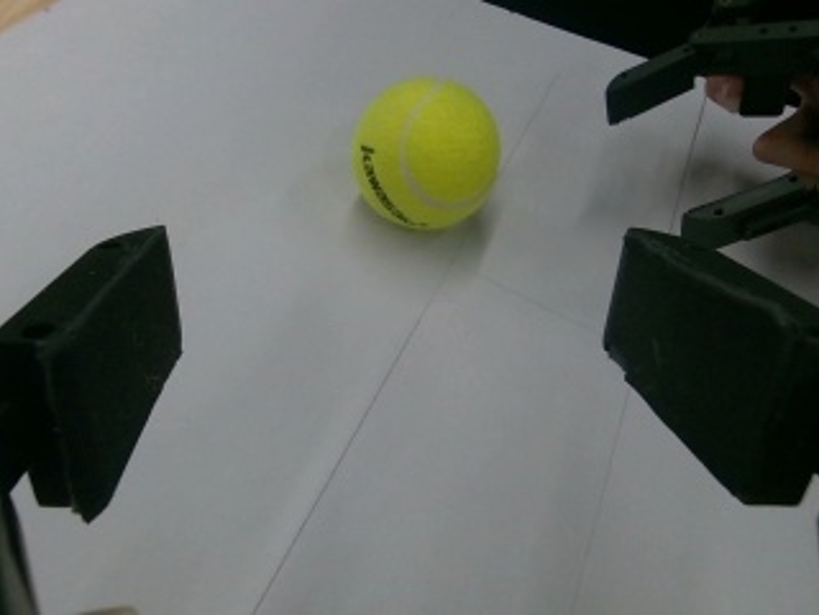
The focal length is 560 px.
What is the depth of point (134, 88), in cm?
31.0
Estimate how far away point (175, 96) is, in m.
0.311
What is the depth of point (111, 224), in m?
0.253
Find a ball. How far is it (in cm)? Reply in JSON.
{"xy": [426, 155], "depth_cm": 22.5}
